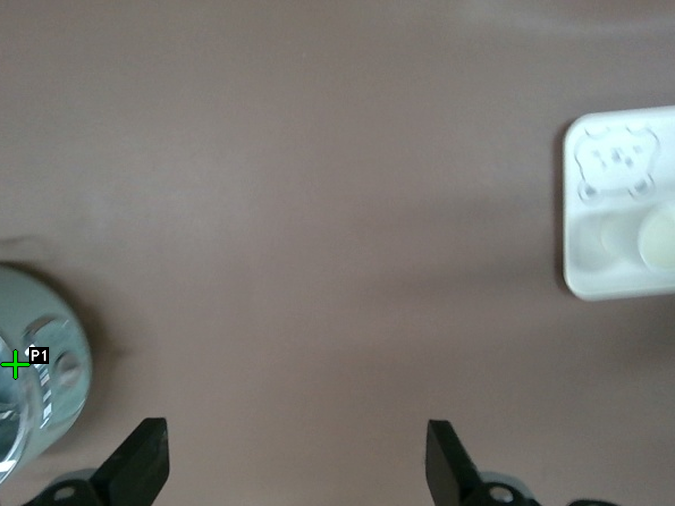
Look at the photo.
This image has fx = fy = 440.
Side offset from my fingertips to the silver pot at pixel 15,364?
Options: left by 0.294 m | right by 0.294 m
left by 0.294 m
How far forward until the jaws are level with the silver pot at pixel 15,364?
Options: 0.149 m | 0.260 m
0.260 m
